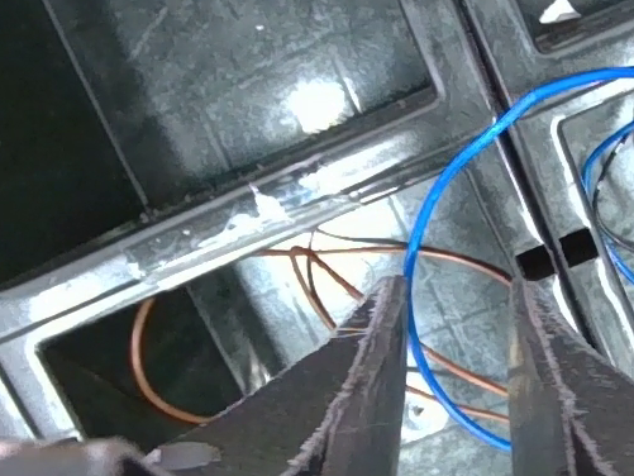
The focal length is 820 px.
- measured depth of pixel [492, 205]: 6 inches.
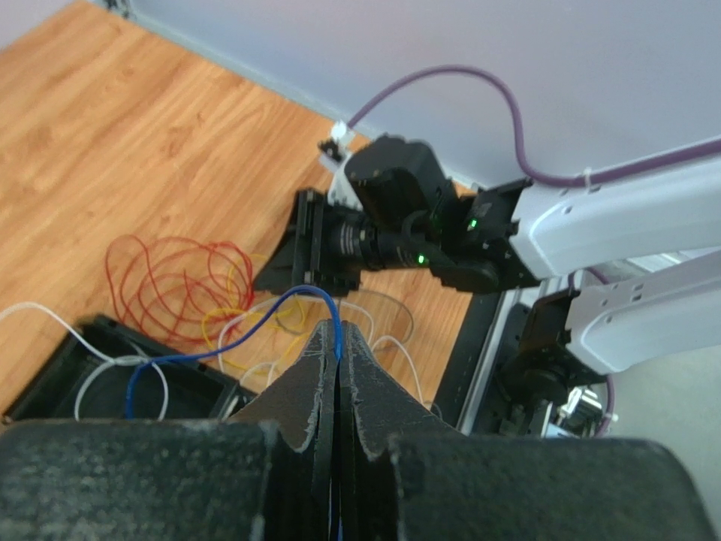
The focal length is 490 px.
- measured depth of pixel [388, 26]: 25 inches.
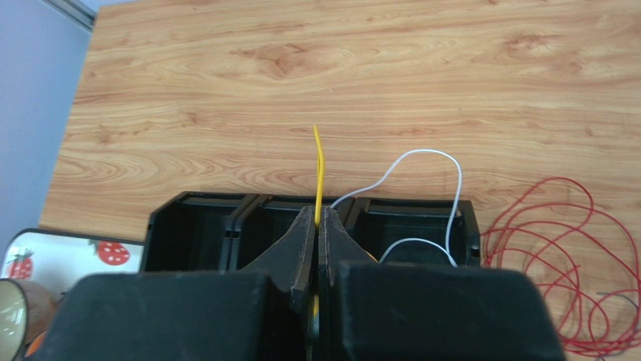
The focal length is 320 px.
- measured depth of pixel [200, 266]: 17 inches.
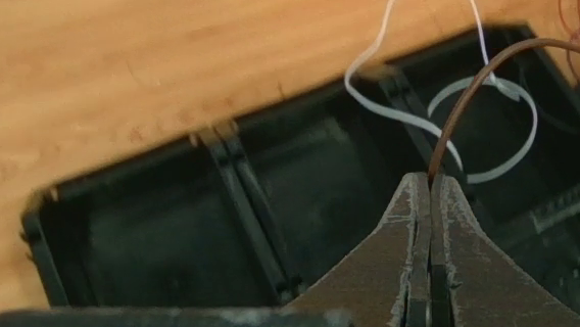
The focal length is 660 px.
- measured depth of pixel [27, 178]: 20 inches.
